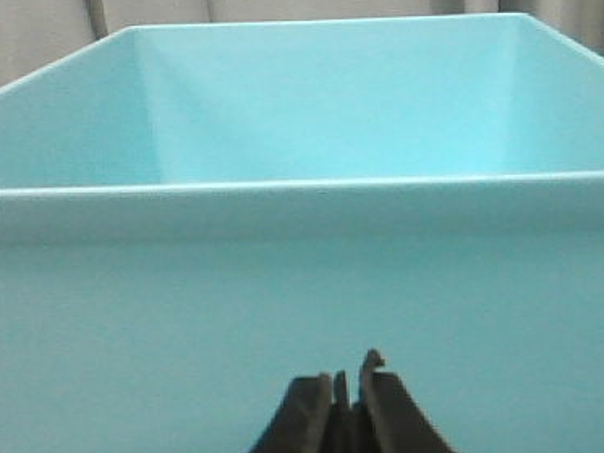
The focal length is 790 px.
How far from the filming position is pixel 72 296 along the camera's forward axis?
20.6 cm

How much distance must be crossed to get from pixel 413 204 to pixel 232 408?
7.9 cm

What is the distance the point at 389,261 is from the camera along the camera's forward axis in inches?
7.74

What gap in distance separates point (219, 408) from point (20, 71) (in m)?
0.52

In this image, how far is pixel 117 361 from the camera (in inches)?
8.47

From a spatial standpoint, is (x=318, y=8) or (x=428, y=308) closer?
(x=428, y=308)

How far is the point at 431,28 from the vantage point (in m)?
0.47

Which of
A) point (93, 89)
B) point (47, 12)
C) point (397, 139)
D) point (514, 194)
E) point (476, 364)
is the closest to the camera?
point (514, 194)

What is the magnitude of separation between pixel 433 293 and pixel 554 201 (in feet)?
0.12

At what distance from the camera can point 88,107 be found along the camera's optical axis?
0.40 meters

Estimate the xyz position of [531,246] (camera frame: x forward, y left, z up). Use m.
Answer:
(0.192, -0.056, -0.005)

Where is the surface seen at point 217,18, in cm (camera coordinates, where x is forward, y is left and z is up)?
(67.2, 7.0, 17.3)

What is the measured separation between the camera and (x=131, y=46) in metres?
0.48

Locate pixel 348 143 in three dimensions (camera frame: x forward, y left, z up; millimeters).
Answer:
(497, -30, 52)

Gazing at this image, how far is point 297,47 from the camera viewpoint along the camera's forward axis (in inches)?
18.82

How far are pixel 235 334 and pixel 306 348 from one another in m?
0.02

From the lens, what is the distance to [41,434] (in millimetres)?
228

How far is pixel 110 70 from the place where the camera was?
437mm

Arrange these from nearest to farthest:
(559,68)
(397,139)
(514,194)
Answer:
1. (514,194)
2. (559,68)
3. (397,139)

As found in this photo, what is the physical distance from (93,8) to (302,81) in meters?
0.26

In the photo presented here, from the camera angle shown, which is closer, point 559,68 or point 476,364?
point 476,364

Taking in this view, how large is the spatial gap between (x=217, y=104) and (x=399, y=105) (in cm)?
11.2

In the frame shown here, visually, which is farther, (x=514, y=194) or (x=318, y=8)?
(x=318, y=8)
